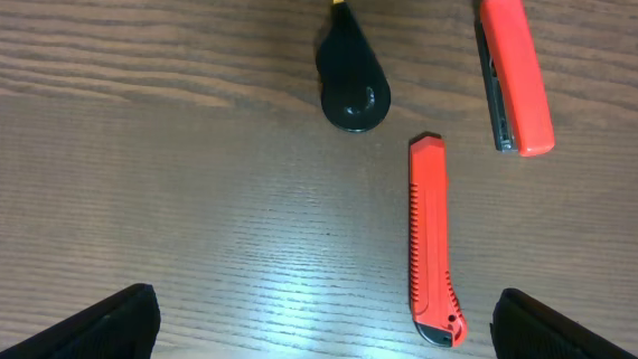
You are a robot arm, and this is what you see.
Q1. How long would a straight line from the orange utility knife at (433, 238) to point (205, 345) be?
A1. 18.8 cm

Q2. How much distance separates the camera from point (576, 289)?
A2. 26.3 cm

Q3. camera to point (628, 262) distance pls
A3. 26.1 cm

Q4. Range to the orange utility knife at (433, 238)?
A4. 25.2 cm

